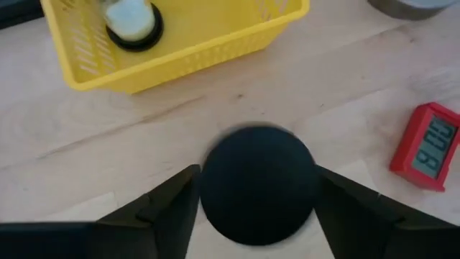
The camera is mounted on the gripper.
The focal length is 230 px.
L/R of the red clock w.r.t. gripper: Right.
the red clock forward separation from fingertips along the gripper's axis: 2.5 in.
